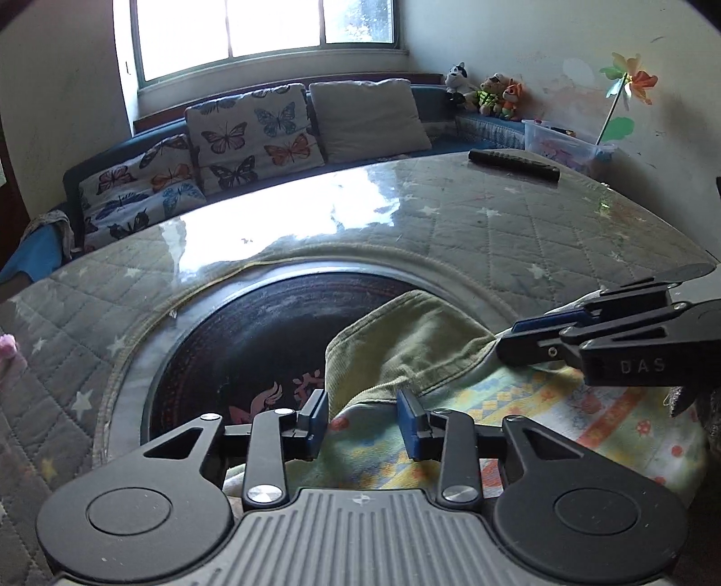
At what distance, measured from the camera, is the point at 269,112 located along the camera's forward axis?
1353mm

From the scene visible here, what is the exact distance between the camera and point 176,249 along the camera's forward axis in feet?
1.082

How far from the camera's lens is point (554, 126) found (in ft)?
4.384

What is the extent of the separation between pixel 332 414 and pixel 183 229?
1.075ft

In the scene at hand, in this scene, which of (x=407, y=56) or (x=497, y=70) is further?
(x=407, y=56)

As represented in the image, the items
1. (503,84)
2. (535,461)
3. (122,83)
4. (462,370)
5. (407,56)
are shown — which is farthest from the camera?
(407,56)

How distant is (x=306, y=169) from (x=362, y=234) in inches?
54.51

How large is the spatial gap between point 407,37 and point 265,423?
311.2 centimetres

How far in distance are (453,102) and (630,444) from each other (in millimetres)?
2218

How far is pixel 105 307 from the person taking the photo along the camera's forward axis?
25.7 cm

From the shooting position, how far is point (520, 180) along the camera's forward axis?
45.0 cm

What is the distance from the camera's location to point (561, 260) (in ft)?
0.925

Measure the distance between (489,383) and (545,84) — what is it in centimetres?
200.5

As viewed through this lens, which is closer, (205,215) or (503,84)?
(205,215)

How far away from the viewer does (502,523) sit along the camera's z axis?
0.161 feet

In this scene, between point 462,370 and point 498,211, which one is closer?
point 462,370

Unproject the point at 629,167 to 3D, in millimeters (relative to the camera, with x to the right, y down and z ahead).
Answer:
(1270, -717, 1100)

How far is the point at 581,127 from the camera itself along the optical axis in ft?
4.147

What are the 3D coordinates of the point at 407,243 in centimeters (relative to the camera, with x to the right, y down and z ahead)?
(4.0, -6.9, 30.4)

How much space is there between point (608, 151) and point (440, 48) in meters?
1.549

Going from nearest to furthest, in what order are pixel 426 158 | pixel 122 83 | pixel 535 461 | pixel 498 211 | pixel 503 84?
pixel 535 461 → pixel 498 211 → pixel 426 158 → pixel 122 83 → pixel 503 84

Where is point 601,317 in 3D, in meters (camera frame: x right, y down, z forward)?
(0.143, 0.000, 0.165)

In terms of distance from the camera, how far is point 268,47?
1.825 m
